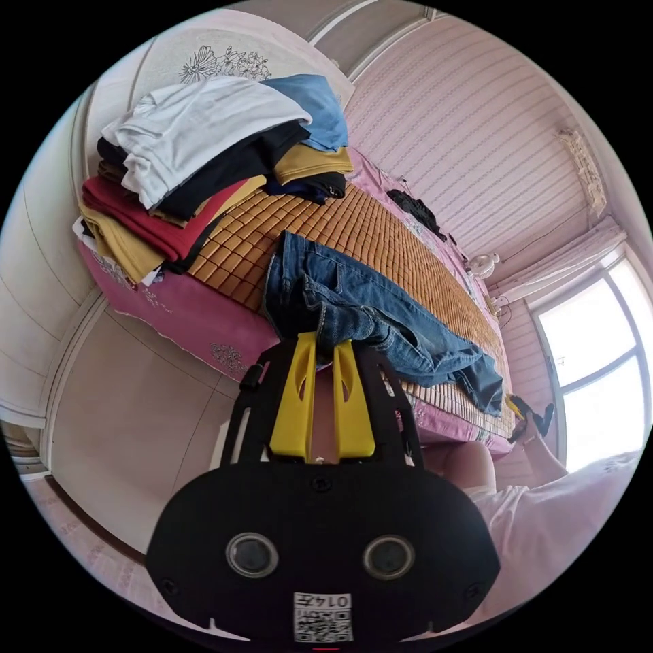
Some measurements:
Is the surface at x=352, y=424 more distant from the camera than 0.1 metres? True or false? Answer: false
Find the distance between the surface at x=482, y=232 and the camera. Answer: 1.557 metres.
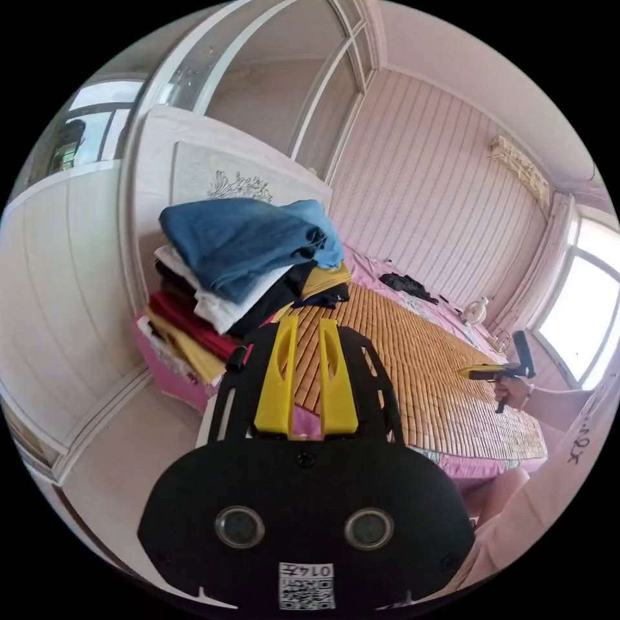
Is the surface at x=253, y=398 more distant from the camera than 0.03 metres? True or false? Answer: true
Find the distance between the surface at x=380, y=252 and the camera. Answer: 2.006 metres.
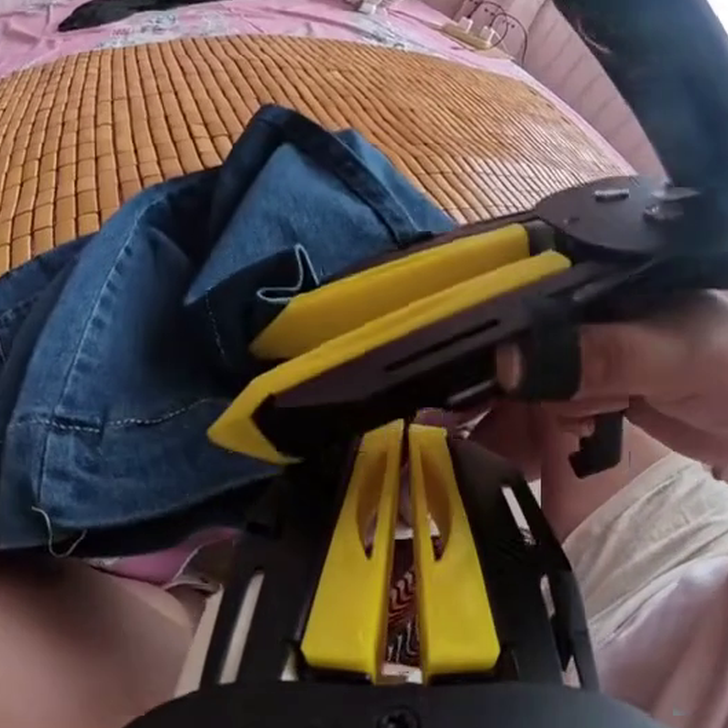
Is the surface at x=183, y=146 more distant from the camera than 0.2 metres? True or false? Answer: true
Find the distance between the surface at x=537, y=635 and the camera. Answer: 0.053 metres.
